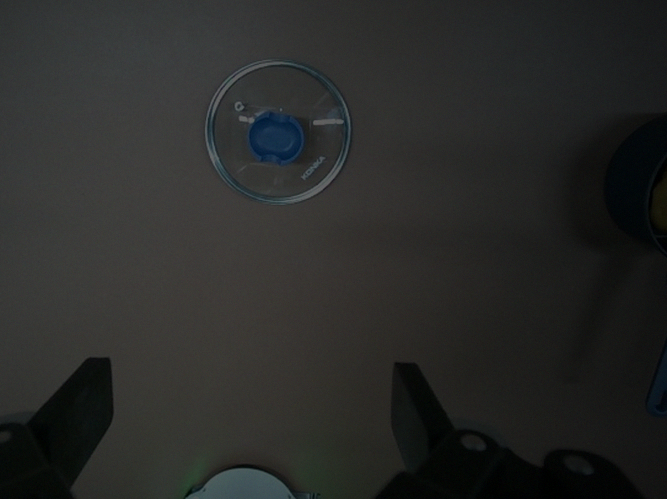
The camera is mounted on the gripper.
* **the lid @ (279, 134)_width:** 17 centimeters.
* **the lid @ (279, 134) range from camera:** 51 centimeters.
